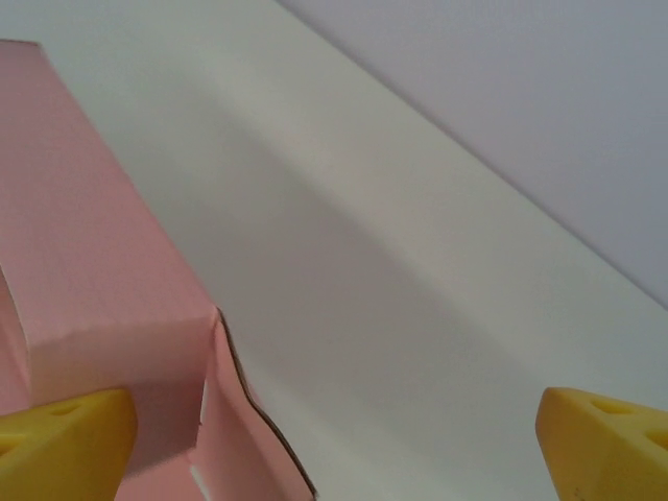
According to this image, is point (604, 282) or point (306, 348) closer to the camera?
point (306, 348)

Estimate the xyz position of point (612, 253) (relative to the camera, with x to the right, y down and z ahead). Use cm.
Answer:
(36.3, 0.4, 52.9)

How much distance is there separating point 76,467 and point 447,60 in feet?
1.78

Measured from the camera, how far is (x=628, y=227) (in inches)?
19.41

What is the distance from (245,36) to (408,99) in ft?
0.78

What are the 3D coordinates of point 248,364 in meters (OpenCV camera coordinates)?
(-0.074, 0.098, 0.349)

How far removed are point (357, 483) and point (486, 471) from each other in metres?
0.12

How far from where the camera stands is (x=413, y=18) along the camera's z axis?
0.49 meters

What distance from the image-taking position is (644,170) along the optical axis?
440 mm

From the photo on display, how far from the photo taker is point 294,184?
448mm

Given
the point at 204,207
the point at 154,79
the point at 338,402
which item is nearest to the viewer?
the point at 338,402

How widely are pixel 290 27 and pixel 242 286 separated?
39.3cm

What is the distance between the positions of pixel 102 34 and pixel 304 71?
0.785 feet

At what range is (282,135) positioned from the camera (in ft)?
1.56

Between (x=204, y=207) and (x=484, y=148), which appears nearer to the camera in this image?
(x=204, y=207)

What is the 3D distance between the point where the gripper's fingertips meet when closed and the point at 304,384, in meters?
0.27

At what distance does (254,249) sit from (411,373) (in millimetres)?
192

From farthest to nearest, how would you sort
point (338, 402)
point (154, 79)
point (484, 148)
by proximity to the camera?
1. point (484, 148)
2. point (154, 79)
3. point (338, 402)

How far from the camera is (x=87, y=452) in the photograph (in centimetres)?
7.6

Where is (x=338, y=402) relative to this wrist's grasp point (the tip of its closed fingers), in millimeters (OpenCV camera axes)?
(2, 97, 262)

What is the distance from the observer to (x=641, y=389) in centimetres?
44.8

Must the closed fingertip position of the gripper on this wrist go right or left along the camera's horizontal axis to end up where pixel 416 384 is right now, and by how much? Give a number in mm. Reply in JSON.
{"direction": "right", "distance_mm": 75}

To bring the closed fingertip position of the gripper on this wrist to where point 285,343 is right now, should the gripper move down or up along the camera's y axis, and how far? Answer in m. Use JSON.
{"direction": "down", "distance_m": 0.048}

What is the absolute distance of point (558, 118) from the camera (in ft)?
1.52

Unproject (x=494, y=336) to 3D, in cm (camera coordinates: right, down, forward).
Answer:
(16.7, 9.1, 42.8)

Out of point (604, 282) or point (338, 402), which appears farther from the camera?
point (604, 282)

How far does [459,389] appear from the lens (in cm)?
39.0
